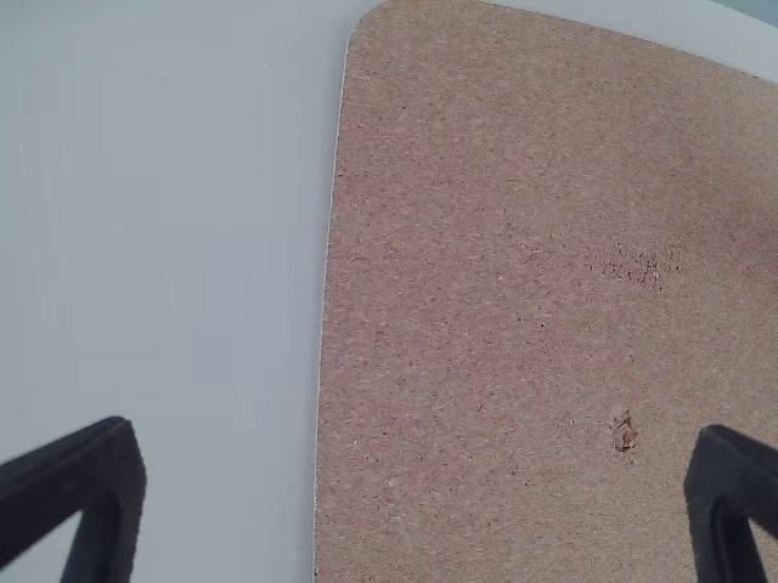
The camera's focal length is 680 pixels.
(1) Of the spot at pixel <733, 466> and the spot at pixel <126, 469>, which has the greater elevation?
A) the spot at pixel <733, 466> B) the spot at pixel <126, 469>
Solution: A) the spot at pixel <733, 466>
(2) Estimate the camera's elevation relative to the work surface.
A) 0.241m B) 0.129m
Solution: A) 0.241m
